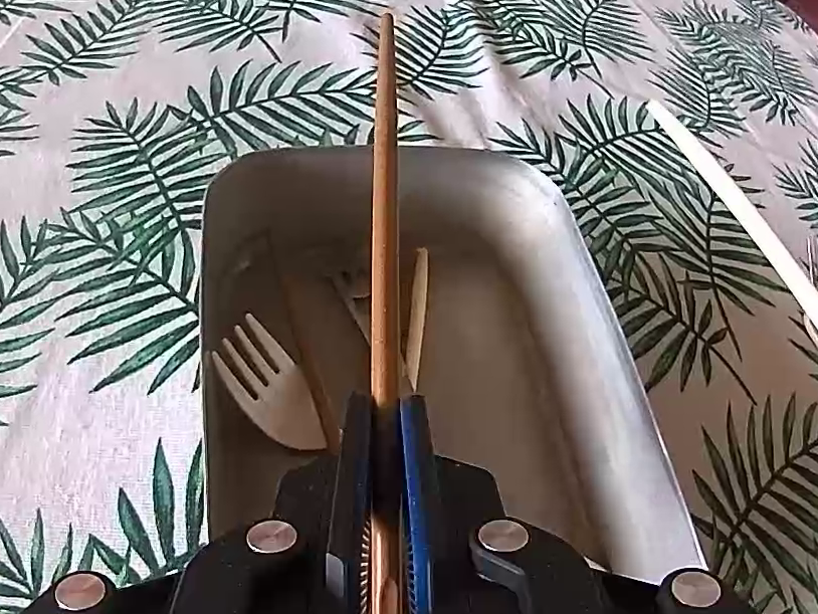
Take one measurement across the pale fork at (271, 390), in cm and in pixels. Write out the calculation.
Real size ≈ 2.3 cm
Edge pixels: (244, 413), (300, 368)
Size in pixels = √((300 - 244)² + (413 - 368)²) = 72 px
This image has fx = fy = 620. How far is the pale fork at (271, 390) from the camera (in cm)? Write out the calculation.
Depth = focal length · real size / size in pixels = 620 · 2.3 / 72 = 19.8 cm
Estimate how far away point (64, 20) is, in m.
0.33
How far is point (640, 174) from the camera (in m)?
0.31
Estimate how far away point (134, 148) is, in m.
0.27
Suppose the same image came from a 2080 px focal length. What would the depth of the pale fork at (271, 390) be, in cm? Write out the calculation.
Depth = focal length · real size / size in pixels = 2080 · 2.3 / 72 = 66.4 cm
